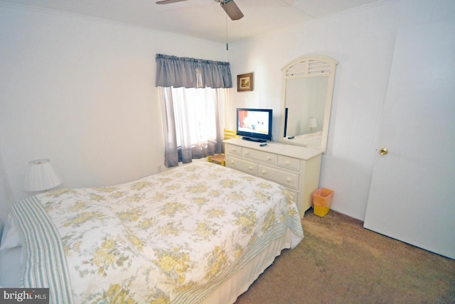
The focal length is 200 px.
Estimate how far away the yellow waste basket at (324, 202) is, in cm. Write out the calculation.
Endpoints: (322, 187), (322, 217)
Physical size: about 37.6 cm
Apparent size = 217 - 187 = 30 px
Depth = focal length * physical size / apparent size = 200 * 37.6 / 30 = 250.7 cm
